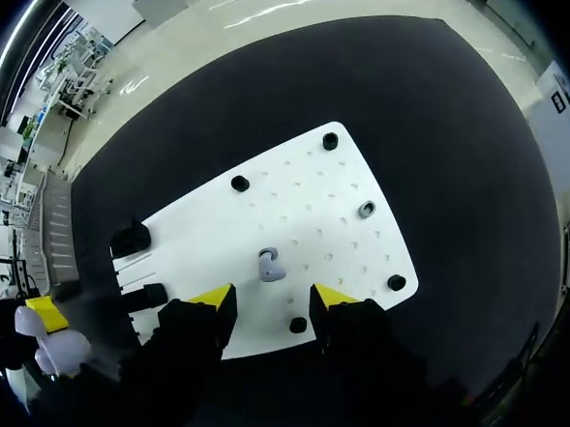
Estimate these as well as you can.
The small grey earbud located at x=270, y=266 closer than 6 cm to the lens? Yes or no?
No.
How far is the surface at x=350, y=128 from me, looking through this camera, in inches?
7 in.
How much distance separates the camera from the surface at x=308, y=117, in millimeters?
174 mm.
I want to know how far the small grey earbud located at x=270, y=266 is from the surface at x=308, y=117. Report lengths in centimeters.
13 cm.
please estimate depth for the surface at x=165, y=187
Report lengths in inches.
7 in.
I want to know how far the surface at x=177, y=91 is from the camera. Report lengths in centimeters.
22 cm.
